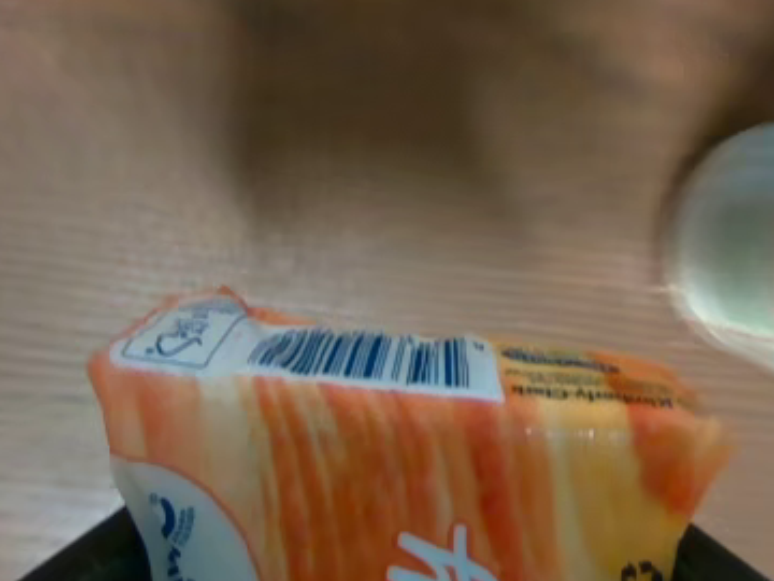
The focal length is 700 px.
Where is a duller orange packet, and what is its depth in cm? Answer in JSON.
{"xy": [411, 498], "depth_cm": 7.5}
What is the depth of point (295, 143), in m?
0.177
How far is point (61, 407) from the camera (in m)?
0.180
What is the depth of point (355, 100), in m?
0.177
